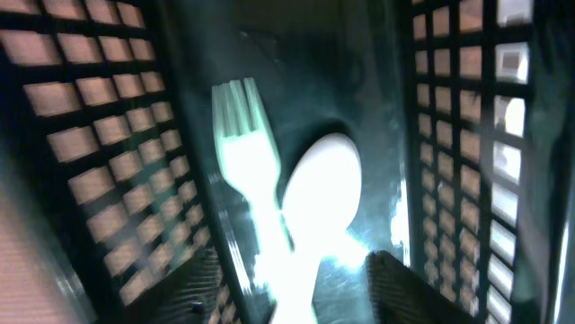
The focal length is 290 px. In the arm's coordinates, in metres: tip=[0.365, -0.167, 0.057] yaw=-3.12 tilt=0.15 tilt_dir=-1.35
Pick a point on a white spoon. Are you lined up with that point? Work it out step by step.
White spoon: pixel (322, 194)
Where the gripper would land: (290, 198)
Offset right in the image ~ 0.016 m
Offset up in the image ~ 0.003 m
Image right, in the arm's axes = (cos(yaw), sin(yaw)) = (cos(-3.12), sin(-3.12)) = (-1.000, -0.022)
Image up, in the arm's axes = (-sin(yaw), cos(yaw)) = (0.022, -1.000)
Move = offset right * image right + offset up * image up = 0.016 * (-1.000, -0.022) + 0.003 * (0.022, -1.000) = (-0.016, -0.003) m
Target = tip + move = (0.365, -0.167) + (-0.016, -0.003) = (0.349, -0.170) m
Distance to move = sqrt((-0.016)**2 + (-0.003)**2) = 0.016 m
Lined up (within 0.02 m)? 0.016 < 0.02, so yes
